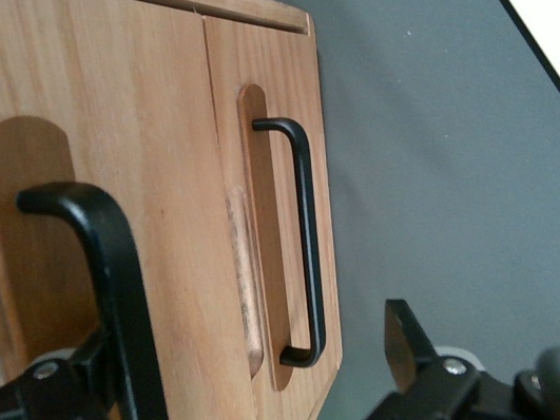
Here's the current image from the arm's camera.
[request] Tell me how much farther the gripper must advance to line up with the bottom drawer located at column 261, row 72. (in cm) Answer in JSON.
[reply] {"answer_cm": 12.8}
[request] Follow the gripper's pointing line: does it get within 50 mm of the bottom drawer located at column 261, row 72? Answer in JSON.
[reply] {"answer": false}
